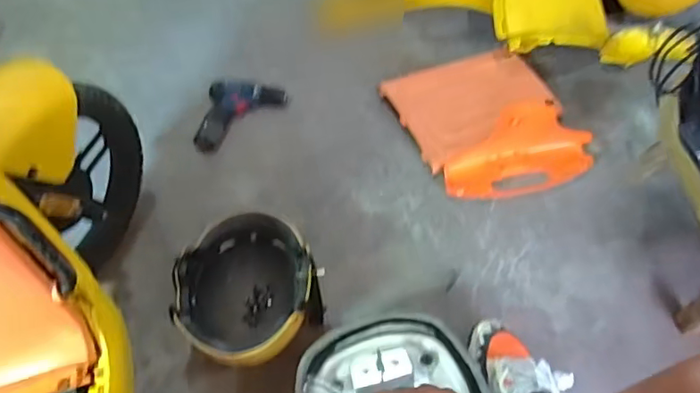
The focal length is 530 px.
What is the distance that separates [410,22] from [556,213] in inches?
22.14

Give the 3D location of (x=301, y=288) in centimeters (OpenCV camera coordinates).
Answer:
(-7.9, 14.9, 85.5)

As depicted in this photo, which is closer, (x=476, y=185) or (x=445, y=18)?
(x=476, y=185)

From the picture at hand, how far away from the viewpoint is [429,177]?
107.7 cm

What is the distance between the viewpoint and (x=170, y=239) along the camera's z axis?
40.81 inches

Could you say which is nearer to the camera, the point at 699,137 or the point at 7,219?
the point at 7,219

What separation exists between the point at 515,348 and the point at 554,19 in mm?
730

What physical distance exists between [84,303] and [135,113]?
660mm

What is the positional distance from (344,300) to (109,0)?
3.698 feet

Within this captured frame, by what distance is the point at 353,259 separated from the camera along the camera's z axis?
0.995m

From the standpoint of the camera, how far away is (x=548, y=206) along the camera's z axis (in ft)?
3.358

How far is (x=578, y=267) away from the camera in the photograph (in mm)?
962

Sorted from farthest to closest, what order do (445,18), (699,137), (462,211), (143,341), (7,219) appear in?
(445,18) > (462,211) > (143,341) > (699,137) > (7,219)

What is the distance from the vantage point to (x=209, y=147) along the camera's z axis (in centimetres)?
115.2

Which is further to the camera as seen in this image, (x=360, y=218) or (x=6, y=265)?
(x=360, y=218)

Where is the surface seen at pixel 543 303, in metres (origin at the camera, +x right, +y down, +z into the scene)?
(0.339, 0.187, 0.928)

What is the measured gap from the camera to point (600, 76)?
1.213 metres

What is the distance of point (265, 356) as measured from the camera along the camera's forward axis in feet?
2.477

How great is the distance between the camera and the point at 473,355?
2.717ft

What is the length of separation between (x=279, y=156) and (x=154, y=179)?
0.870 ft

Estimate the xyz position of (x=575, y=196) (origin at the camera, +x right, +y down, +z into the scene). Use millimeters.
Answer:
(439, -1, 1031)

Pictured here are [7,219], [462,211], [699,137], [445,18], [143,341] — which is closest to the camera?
[7,219]

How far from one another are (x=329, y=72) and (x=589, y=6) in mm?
609
